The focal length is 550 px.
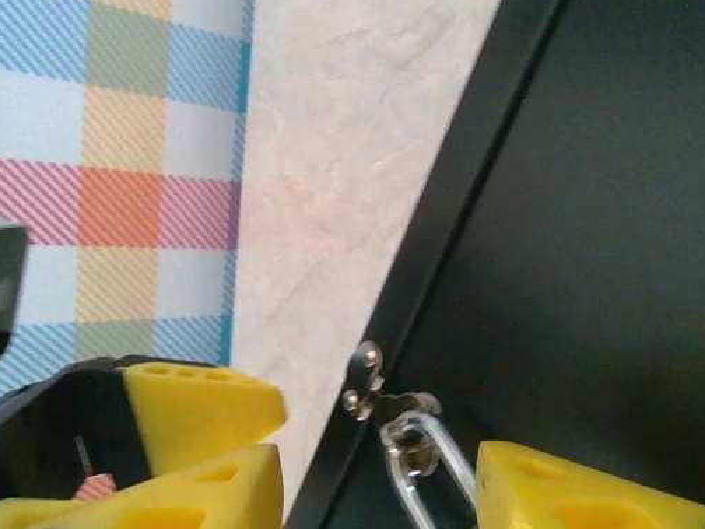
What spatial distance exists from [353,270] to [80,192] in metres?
0.341

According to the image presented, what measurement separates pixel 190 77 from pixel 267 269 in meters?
0.258

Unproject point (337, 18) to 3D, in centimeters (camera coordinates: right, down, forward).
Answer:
(-1.3, -21.7, 48.5)

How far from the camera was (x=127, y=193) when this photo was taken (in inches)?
25.06

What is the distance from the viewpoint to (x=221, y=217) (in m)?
0.707

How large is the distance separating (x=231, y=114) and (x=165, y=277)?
219 millimetres

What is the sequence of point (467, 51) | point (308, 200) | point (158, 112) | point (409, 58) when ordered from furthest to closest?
1. point (158, 112)
2. point (308, 200)
3. point (409, 58)
4. point (467, 51)

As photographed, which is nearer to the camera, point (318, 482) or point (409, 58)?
point (318, 482)

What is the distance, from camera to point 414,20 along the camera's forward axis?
402 millimetres

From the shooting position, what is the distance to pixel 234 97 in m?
0.691

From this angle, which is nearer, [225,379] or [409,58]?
[225,379]

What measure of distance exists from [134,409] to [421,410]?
132mm

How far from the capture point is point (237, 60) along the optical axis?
2.253ft

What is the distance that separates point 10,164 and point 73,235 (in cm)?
9.3

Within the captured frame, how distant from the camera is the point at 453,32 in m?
0.370

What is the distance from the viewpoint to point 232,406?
218 millimetres

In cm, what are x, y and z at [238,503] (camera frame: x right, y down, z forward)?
(-1.5, 3.1, 7.1)

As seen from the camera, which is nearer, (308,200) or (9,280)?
(9,280)

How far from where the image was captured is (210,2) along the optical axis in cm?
65.7

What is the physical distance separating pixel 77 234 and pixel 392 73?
15.77 inches

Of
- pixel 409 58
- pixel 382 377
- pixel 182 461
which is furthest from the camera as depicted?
pixel 409 58

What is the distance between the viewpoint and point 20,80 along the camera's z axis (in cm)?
56.0

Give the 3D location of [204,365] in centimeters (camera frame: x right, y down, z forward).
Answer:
(-6.3, 4.3, 23.6)
